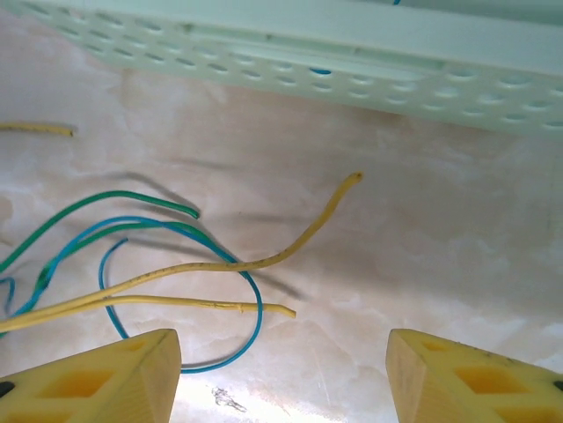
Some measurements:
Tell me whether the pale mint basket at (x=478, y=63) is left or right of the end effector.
right
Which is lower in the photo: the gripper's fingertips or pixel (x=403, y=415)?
pixel (x=403, y=415)
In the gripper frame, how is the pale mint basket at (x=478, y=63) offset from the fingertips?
right by 1.7 inches, then up by 2.7 inches, then forward by 0.5 inches
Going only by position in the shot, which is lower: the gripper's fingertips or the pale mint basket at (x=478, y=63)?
the gripper's fingertips
